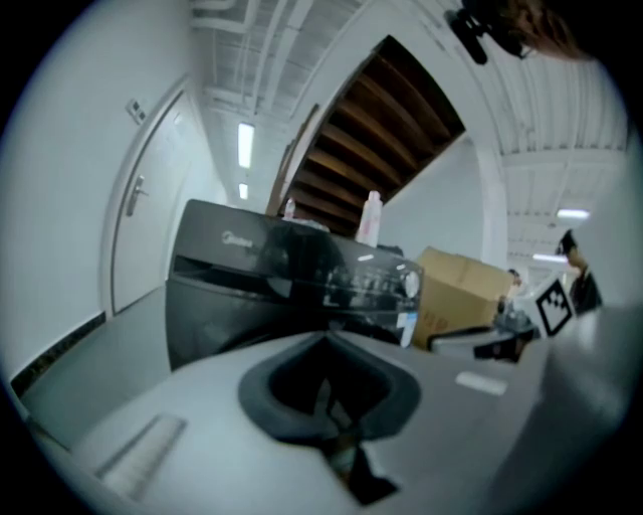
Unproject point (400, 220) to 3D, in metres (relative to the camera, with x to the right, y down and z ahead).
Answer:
(0.946, -0.461, 1.689)

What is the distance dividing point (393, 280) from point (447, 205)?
1.476 metres

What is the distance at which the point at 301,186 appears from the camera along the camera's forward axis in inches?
67.55

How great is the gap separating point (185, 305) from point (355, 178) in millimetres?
1798

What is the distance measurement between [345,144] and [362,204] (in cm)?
85.9

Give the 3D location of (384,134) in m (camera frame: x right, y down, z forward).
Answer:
(0.599, -1.204, 1.160)

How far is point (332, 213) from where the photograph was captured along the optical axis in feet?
6.537

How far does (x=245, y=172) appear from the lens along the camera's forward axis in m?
2.852

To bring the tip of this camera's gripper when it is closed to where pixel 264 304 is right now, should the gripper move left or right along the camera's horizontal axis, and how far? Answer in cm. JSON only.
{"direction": "left", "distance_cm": 9.7}

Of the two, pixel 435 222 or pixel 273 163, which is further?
pixel 273 163

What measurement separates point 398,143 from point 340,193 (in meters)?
0.866

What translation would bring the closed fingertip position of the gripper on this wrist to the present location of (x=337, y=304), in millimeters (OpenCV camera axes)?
(18, 28, 153)

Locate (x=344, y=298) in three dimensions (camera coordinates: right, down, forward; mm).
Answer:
(40, 72, 268)

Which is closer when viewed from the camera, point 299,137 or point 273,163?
point 299,137

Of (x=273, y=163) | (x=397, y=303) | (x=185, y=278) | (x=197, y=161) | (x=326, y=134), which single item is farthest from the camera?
(x=273, y=163)

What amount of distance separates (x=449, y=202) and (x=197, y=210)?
1.793 meters

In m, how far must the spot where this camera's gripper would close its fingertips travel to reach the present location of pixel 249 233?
0.182

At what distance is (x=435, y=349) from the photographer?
150 millimetres

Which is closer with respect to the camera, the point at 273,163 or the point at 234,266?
the point at 234,266

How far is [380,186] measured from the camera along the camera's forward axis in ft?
5.799

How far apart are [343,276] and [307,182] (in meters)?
1.561

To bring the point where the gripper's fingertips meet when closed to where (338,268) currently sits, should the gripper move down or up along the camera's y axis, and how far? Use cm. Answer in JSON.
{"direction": "up", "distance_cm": 3.7}

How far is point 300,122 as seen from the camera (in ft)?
4.817

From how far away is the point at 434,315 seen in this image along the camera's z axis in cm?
69.4

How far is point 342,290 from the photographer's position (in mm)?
266

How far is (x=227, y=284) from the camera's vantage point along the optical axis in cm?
20.4

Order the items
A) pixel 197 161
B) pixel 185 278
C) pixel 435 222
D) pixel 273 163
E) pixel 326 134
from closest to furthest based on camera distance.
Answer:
pixel 185 278 → pixel 326 134 → pixel 435 222 → pixel 197 161 → pixel 273 163
